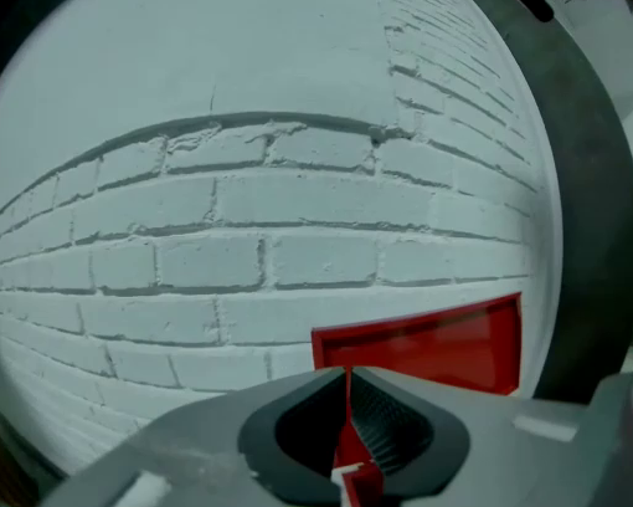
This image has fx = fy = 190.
the surface at (x=238, y=235) observed depth:
0.183 metres.
real distance the surface at (x=238, y=235) to the surface at (x=418, y=142):
0.244 metres.
larger camera distance the surface at (x=418, y=142) or the surface at (x=441, y=336):
The surface at (x=418, y=142).
line length the surface at (x=363, y=219) to the surface at (x=207, y=329):
0.205 metres.
